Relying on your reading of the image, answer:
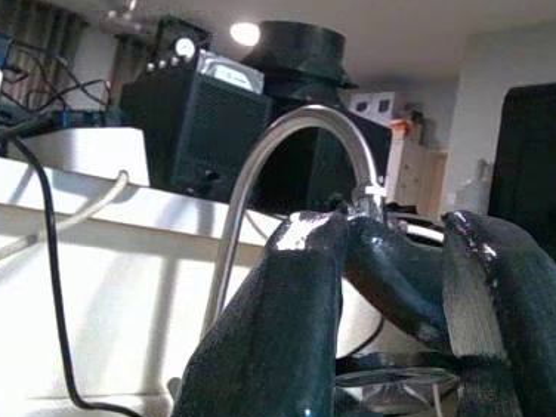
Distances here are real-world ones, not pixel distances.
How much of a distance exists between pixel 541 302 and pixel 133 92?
2.498 ft

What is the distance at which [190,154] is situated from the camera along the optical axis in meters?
0.701

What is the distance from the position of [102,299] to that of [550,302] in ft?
1.854

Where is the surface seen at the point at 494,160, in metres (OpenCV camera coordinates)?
(0.285, -0.062, 0.755)

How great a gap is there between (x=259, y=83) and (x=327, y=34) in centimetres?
15.9

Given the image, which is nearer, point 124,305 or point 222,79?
point 124,305

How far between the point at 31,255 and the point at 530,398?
545 millimetres

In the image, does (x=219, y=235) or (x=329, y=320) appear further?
(x=219, y=235)

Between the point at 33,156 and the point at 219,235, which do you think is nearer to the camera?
the point at 33,156

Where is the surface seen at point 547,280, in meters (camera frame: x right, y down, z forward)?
(0.033, 0.009, 0.070)

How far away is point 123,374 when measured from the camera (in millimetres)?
609

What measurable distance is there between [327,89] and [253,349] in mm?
812

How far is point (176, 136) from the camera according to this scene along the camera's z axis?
69.3 centimetres

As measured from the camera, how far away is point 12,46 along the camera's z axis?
560 mm

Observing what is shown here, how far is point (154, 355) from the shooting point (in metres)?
0.627

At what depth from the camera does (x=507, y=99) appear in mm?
754

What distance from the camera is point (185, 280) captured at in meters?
0.640

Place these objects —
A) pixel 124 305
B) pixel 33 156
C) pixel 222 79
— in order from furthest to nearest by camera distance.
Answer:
pixel 222 79 > pixel 124 305 > pixel 33 156

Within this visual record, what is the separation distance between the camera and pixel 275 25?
2.839 feet

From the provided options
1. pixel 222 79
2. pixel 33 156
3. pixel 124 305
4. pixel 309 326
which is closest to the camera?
pixel 309 326

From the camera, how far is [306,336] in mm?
65

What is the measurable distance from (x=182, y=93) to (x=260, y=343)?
66.5cm

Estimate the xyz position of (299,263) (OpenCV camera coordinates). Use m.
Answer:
(0.003, 0.007, 0.074)
